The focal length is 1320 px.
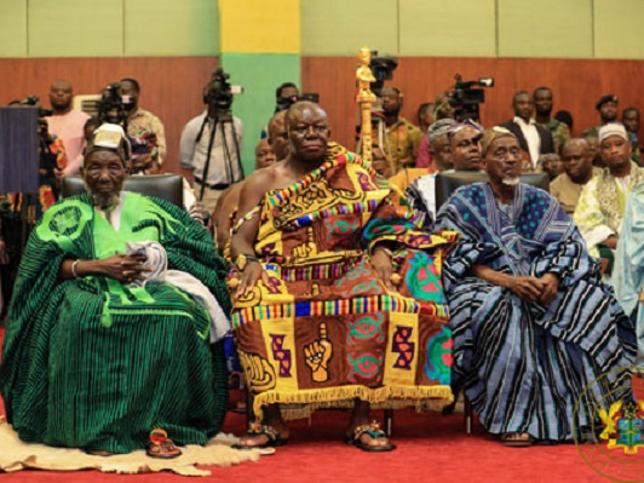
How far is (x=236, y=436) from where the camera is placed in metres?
5.64

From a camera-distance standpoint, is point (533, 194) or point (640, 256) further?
point (640, 256)

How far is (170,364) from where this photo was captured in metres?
5.27

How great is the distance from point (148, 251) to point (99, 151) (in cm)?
50

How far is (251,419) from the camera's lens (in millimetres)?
5536

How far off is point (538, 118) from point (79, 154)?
455cm

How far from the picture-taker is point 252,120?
1232 centimetres

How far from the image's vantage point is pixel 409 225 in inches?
231

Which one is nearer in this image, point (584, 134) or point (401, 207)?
point (401, 207)

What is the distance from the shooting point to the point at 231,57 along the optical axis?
12362 mm

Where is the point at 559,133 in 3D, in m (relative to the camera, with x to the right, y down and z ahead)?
(2.16, -0.98, 11.97)

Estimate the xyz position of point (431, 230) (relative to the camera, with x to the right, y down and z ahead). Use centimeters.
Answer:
(55, -6, 667)

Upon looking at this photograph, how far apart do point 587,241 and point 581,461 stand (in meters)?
3.14

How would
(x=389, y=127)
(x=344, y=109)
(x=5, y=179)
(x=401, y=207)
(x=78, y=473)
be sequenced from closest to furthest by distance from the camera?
(x=5, y=179) < (x=78, y=473) < (x=401, y=207) < (x=389, y=127) < (x=344, y=109)

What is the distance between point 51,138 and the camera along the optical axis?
889cm

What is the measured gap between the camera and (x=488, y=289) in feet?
18.8

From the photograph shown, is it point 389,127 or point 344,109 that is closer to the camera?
point 389,127

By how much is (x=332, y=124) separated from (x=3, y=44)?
338 centimetres

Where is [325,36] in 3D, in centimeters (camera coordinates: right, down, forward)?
(3, -207, 1332)

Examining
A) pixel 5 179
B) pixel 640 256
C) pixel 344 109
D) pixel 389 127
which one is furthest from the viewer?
pixel 344 109

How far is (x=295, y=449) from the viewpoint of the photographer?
5.36 metres

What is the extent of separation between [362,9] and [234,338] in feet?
27.5

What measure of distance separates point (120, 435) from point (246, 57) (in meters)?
7.58
